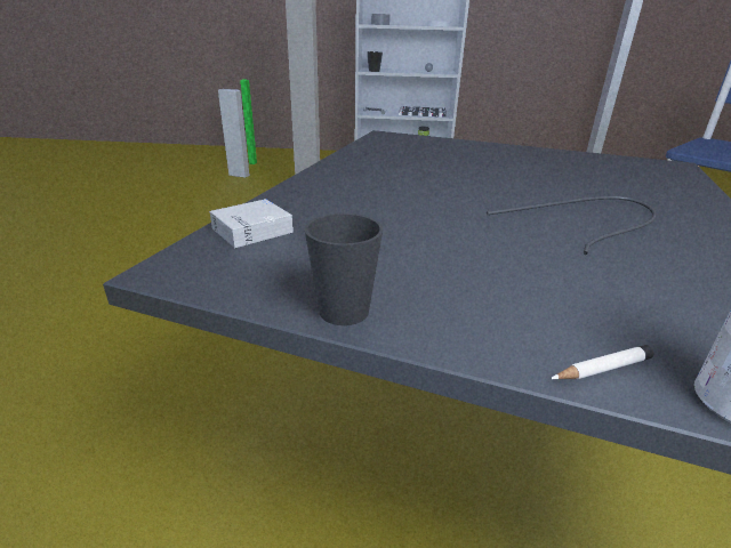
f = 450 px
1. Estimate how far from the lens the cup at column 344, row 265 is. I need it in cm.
38.8 centimetres
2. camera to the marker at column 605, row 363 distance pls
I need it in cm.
37.3 centimetres
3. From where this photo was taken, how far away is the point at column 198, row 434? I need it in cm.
107.3 centimetres
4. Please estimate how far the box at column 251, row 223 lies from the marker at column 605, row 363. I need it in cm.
42.0 centimetres
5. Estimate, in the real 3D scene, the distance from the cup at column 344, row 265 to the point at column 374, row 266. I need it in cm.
3.3 centimetres
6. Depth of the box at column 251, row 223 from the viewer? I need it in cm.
57.1 centimetres
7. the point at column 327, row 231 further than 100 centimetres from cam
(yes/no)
no
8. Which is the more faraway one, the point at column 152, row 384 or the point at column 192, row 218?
the point at column 192, row 218
